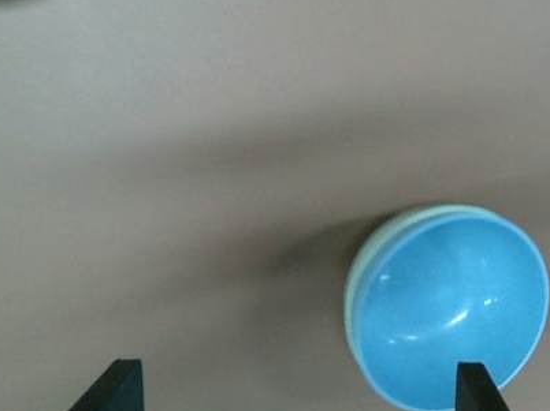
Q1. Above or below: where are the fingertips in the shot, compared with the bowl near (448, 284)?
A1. Below

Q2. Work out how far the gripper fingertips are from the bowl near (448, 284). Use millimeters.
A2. About 231 millimeters

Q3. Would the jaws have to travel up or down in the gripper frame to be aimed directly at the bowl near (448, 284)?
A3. Down

